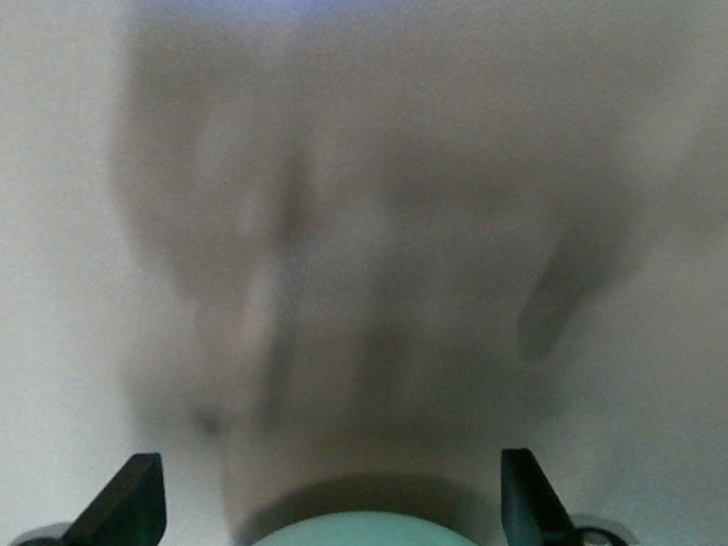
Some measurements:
Input: From where the camera is, is the spot at (x=245, y=301) the more distant one compared to the spot at (x=36, y=43)? Write 1 for yes and 0 for no.
Output: 1
Input: How far apart are the spot at (x=245, y=301) and the spot at (x=22, y=493) in real space, point to point?
Output: Around 0.119 metres, point to point.
Input: What is the depth value of the spot at (x=699, y=343)?
Output: It's about 0.168 metres away.
